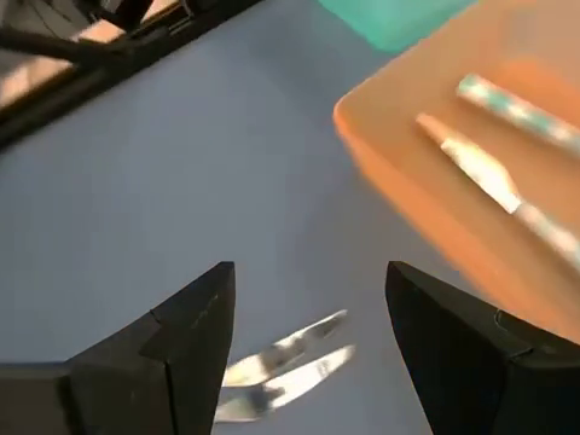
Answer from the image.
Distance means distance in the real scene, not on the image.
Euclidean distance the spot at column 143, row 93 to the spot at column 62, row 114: 13 centimeters.
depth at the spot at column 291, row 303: 29 centimeters.
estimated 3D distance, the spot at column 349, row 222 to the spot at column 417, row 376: 22 centimeters.
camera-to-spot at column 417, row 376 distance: 9 centimeters.
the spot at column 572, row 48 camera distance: 29 centimeters.
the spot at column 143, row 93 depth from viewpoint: 50 centimeters.
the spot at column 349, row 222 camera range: 31 centimeters.
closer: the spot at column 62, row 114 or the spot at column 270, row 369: The spot at column 270, row 369.
